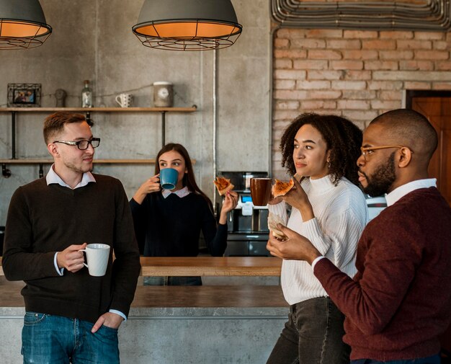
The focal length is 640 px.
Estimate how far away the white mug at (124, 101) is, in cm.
569.1
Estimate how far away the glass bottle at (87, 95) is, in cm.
567.2
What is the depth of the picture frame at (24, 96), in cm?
577.3
